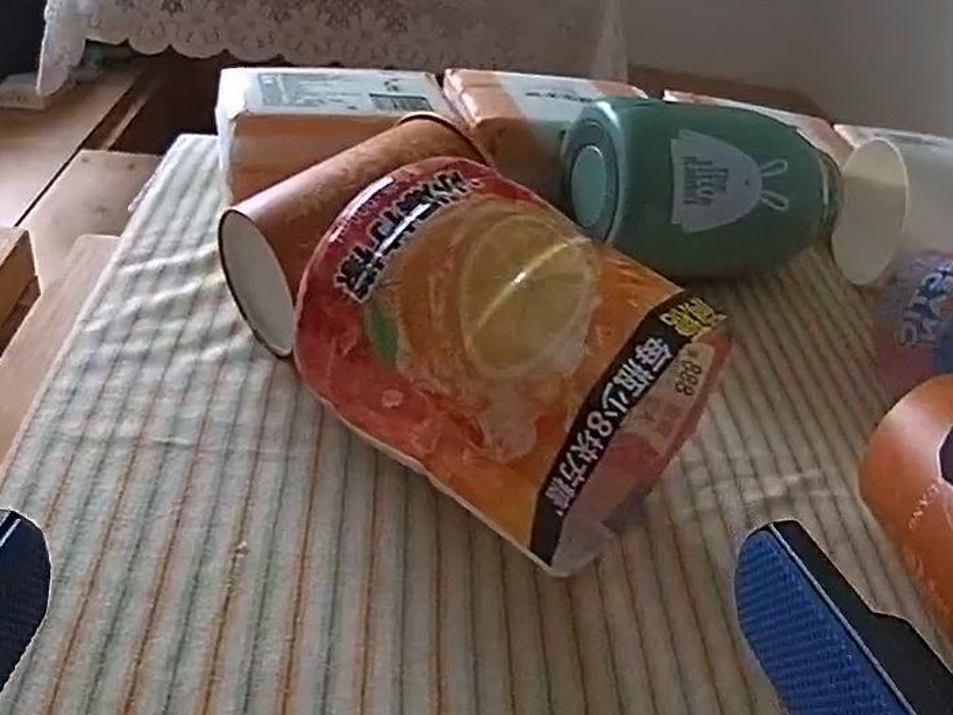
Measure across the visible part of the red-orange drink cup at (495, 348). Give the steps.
True span ≈ 7.3 cm
Opposite edges: (409, 467), (580, 233)
Span in the image = √((580 - 409)² + (467 - 233)²) = 290 px
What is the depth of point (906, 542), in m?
0.190
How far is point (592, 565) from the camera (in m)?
0.221
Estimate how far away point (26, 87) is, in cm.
120.0
